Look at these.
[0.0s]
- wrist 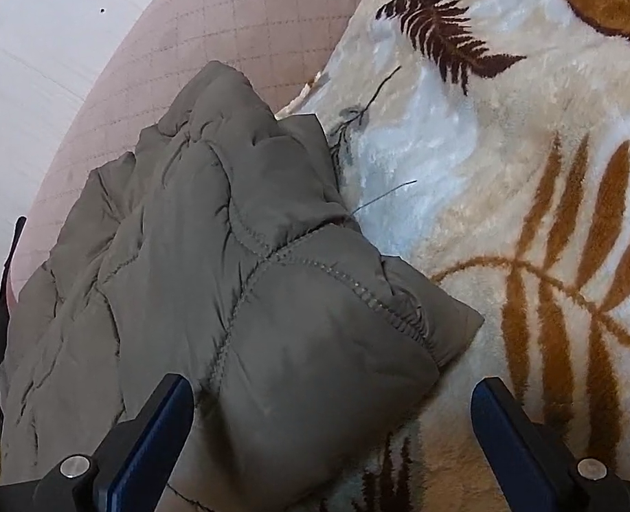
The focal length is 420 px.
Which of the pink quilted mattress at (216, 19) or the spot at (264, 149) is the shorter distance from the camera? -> spot at (264, 149)
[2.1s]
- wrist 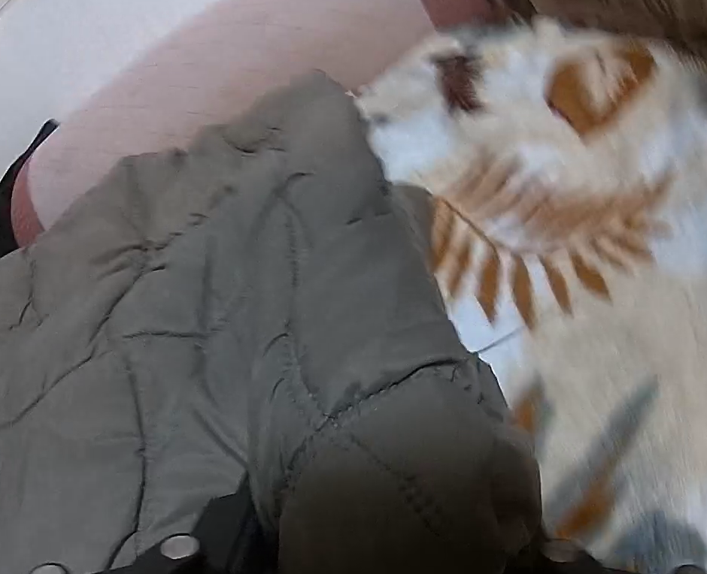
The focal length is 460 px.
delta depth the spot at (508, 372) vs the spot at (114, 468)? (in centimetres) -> 5.8
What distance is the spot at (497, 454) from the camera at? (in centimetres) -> 7.4
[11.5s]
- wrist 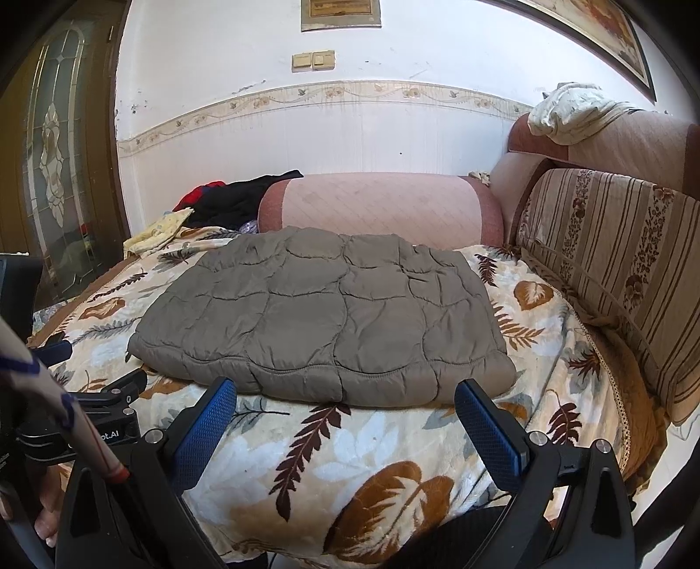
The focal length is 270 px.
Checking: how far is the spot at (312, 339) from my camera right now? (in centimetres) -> 28.9
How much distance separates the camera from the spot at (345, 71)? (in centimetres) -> 76.7
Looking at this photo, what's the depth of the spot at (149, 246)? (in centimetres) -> 78.0
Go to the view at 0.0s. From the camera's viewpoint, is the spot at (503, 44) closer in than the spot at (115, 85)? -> Yep.
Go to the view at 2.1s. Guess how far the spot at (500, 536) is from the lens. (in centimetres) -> 6.9
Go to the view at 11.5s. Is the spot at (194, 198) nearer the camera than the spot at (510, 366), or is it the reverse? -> spot at (510, 366)
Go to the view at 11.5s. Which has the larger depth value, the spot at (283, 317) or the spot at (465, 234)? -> spot at (465, 234)
